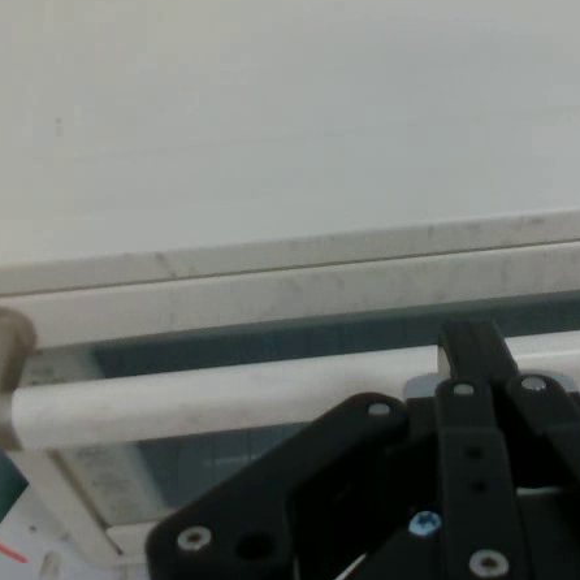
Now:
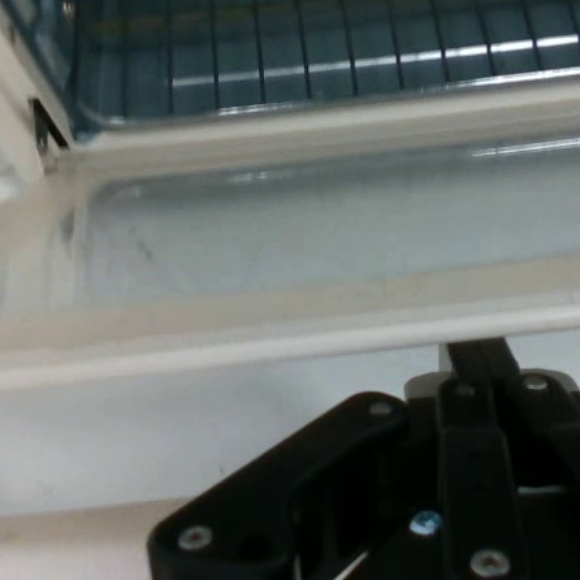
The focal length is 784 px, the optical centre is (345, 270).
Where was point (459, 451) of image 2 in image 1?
on the gripper
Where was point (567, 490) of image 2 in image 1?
on the gripper
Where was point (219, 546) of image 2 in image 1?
on the gripper
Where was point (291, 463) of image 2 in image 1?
on the gripper
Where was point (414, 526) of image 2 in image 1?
on the gripper
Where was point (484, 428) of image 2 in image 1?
on the gripper
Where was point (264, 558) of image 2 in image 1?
on the gripper
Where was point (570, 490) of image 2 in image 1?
on the gripper
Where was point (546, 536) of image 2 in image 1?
on the gripper
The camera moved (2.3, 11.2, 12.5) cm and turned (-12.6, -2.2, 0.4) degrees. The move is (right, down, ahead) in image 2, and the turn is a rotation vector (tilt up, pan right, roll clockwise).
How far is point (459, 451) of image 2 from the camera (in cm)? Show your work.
Same point in image 1: it moves with the camera, so can't triangulate
Depth by eye: about 11.8 cm
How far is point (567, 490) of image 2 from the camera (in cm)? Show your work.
Same point in image 1: it moves with the camera, so can't triangulate
Depth by eye: about 11.8 cm
